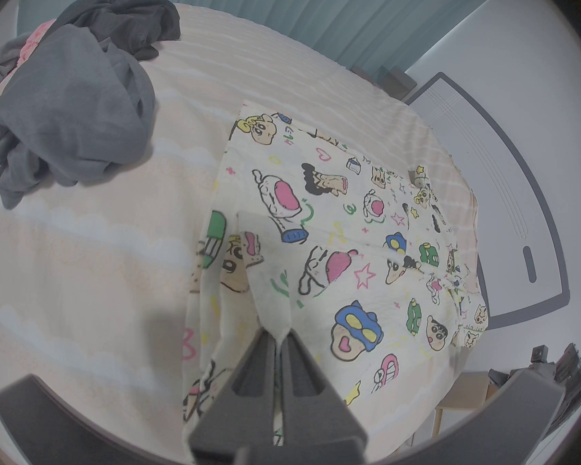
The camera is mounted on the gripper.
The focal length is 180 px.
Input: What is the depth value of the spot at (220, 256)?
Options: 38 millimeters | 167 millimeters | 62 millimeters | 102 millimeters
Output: 102 millimeters
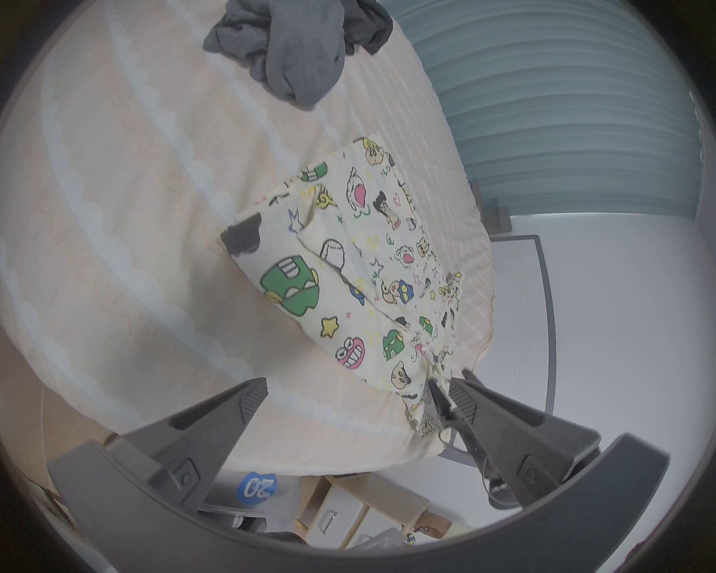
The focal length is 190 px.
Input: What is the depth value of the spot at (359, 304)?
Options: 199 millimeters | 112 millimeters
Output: 199 millimeters
